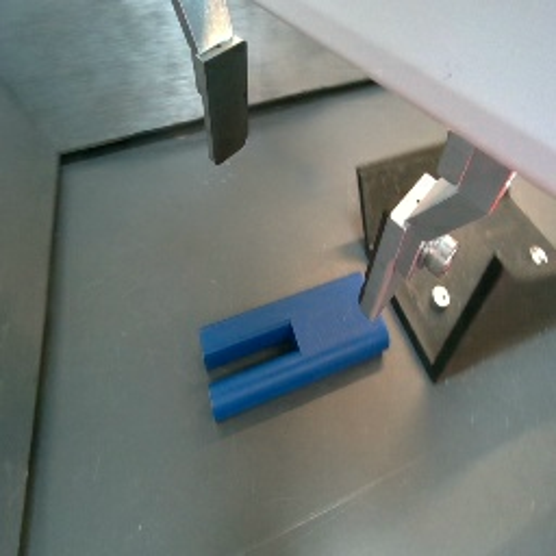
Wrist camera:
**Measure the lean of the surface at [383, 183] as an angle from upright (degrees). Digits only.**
41

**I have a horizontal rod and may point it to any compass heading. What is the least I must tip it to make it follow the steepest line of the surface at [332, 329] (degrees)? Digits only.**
0

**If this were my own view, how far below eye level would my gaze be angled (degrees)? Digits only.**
51

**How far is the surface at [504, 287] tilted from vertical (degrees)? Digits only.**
0

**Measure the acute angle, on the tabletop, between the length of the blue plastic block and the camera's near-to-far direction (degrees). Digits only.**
70

